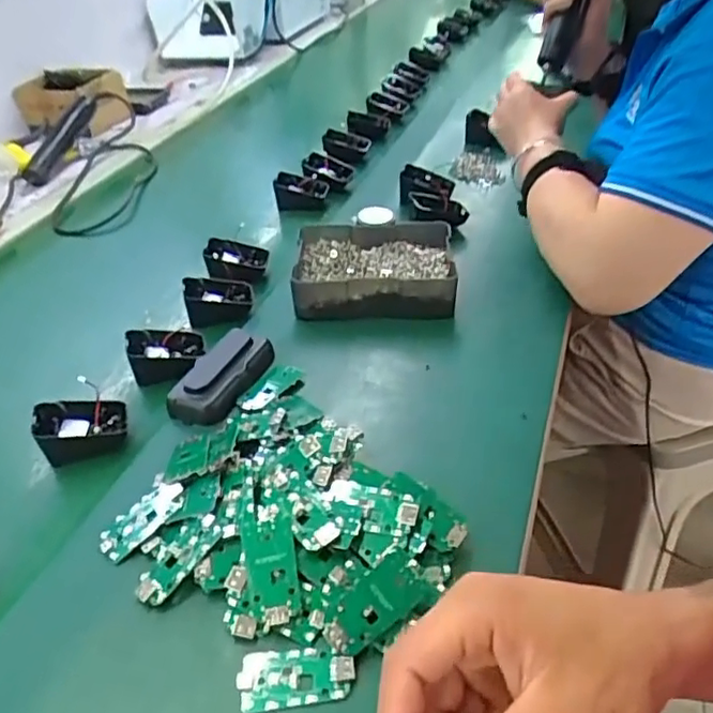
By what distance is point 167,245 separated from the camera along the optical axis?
0.932 m

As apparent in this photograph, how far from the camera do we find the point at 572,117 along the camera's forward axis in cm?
72.5

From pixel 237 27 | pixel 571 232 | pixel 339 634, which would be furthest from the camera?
pixel 237 27

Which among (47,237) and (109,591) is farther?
(47,237)

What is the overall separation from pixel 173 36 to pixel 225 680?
1.560 meters

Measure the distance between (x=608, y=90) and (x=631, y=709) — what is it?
2.715 ft

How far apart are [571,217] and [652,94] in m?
0.126

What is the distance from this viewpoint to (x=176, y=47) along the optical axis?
1593mm

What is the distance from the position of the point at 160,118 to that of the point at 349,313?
2.946ft

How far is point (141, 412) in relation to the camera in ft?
1.890

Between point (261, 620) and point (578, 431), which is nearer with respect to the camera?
point (261, 620)

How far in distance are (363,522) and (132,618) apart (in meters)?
0.154

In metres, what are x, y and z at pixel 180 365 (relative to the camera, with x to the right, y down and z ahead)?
(-0.159, 0.008, 0.583)

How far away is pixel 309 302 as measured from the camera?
62.7cm

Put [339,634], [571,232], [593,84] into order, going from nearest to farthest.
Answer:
[339,634]
[571,232]
[593,84]

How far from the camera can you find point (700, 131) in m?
0.545

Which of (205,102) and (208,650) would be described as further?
(205,102)

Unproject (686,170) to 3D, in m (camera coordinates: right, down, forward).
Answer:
(0.283, -0.159, 0.551)

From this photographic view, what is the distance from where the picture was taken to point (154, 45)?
153.7cm

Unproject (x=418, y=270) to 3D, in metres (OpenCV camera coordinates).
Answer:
(0.062, -0.087, 0.653)

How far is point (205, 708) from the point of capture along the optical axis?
355mm

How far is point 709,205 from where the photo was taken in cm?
56.6

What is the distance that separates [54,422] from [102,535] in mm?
112
